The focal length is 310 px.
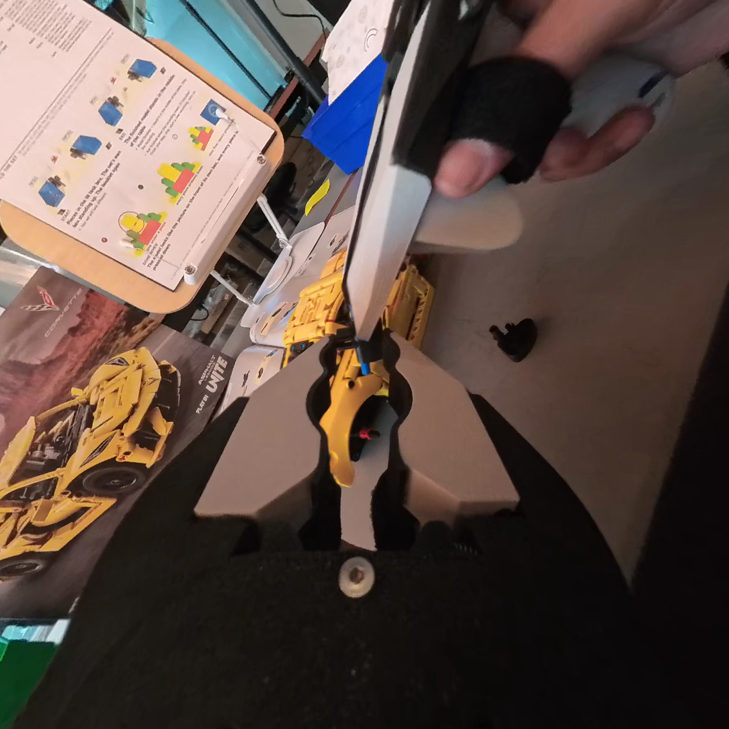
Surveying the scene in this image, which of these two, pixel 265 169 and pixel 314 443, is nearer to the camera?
pixel 314 443

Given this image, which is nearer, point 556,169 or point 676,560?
point 676,560

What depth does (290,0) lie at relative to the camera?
11.421 ft

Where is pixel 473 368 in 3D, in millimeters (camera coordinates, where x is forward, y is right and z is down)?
(194, 69, 2)

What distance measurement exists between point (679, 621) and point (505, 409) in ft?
0.310

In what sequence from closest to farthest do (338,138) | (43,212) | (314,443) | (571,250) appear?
1. (314,443)
2. (571,250)
3. (43,212)
4. (338,138)

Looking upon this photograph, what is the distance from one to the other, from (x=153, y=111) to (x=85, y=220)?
177 millimetres

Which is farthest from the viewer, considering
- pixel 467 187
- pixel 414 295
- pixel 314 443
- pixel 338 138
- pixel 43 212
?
pixel 338 138

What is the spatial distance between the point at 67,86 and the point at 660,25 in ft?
2.025

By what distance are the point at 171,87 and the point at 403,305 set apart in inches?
19.30

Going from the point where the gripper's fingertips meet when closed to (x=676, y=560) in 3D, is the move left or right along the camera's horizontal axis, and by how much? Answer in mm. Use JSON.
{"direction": "right", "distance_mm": 95}

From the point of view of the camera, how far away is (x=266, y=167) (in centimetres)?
44.4

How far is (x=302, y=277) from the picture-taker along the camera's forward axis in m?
0.470

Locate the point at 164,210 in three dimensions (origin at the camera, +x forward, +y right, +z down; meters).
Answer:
(0.419, -0.274, -0.211)

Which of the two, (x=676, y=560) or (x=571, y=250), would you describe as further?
(x=571, y=250)

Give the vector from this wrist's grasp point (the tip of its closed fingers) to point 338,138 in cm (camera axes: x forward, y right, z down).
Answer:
(36.0, -4.3, -36.5)

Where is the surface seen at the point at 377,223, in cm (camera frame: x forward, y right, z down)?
(10.5, 0.5, -4.9)

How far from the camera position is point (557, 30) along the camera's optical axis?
0.271ft

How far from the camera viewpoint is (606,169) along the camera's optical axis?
194 mm

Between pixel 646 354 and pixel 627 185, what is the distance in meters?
0.113

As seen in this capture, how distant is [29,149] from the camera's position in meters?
0.383

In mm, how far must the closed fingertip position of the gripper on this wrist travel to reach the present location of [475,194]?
75

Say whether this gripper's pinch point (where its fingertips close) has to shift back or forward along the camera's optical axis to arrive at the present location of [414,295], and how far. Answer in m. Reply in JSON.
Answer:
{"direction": "forward", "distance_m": 0.088}

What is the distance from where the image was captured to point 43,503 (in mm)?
368

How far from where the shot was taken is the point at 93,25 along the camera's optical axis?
404 millimetres

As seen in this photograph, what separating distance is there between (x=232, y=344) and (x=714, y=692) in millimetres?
642

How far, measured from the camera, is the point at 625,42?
0.329 feet
